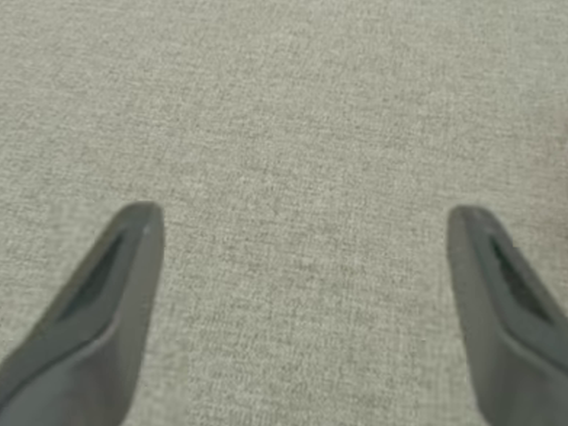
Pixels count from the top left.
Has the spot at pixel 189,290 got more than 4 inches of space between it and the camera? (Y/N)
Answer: Y
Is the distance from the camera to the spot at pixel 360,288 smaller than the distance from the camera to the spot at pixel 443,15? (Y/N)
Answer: Y
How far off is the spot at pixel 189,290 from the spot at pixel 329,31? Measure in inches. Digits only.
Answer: 5.7
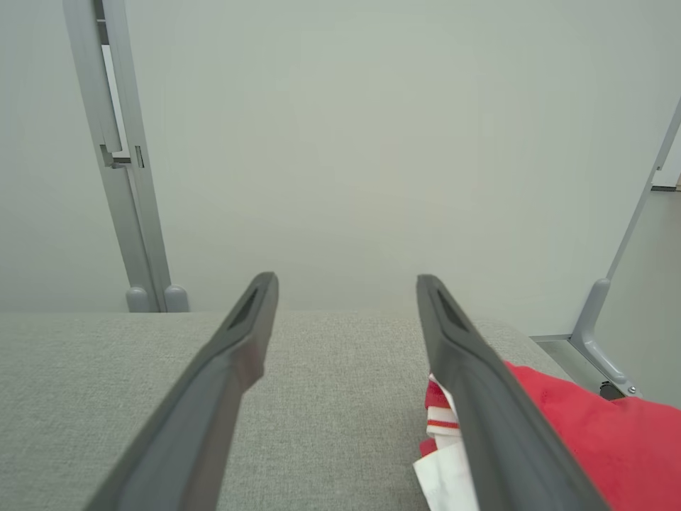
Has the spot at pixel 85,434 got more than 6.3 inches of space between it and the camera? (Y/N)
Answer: Y
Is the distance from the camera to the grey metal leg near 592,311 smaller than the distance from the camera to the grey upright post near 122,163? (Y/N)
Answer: N
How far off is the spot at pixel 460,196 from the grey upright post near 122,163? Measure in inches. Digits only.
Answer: 23.2
